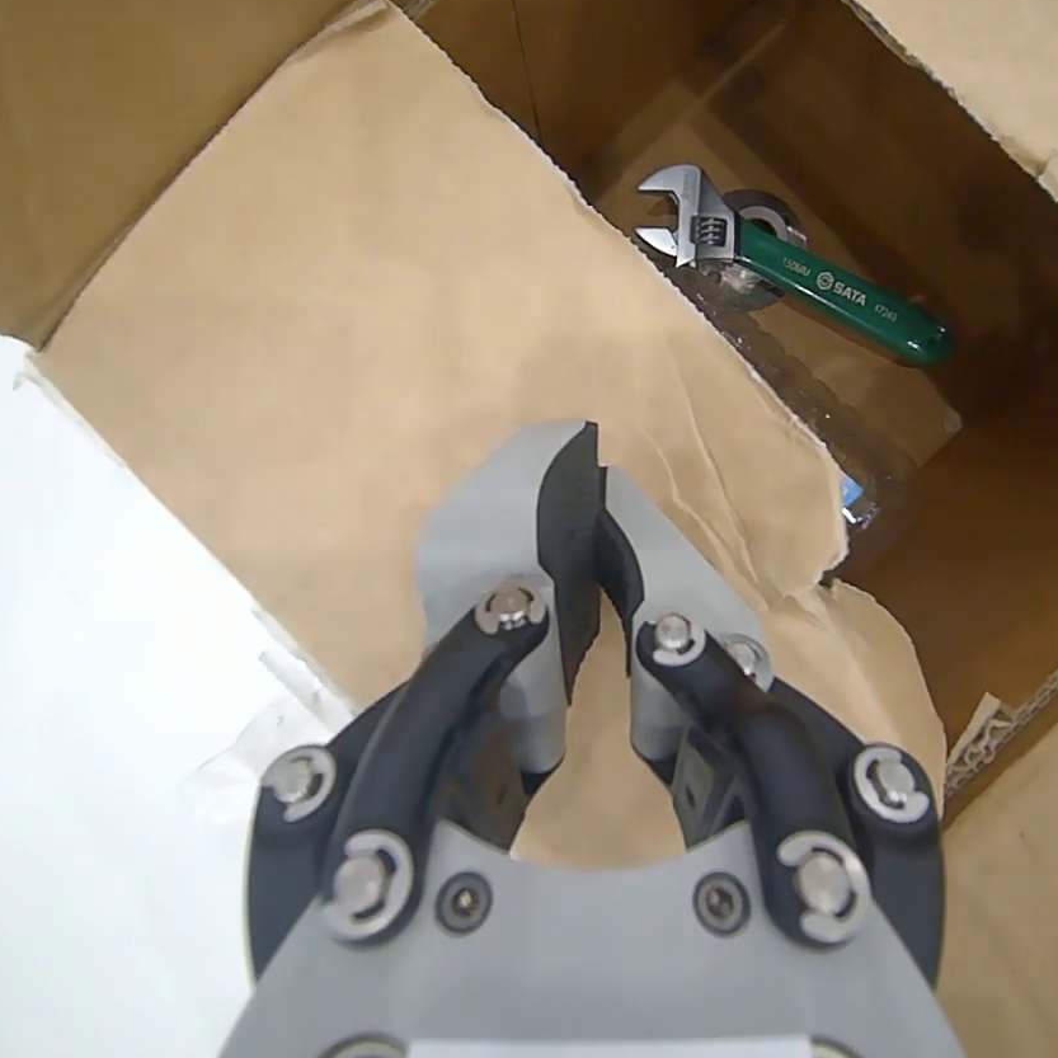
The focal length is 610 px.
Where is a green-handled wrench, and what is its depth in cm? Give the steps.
Location: (709, 233)
Edges: (639, 185), (924, 365)
Size in the image = √((924 - 639)² + (365 - 185)²) = 337 px
Actual size ≈ 15.9 cm
Distance from the camera = focal length × actual size / size in the image = 610 × 15.9 / 337 = 28.8 cm
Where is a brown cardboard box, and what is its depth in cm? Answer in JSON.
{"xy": [1031, 89], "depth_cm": 12.9}
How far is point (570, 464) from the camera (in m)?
0.116
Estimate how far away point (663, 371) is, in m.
0.131
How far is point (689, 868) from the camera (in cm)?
6.2
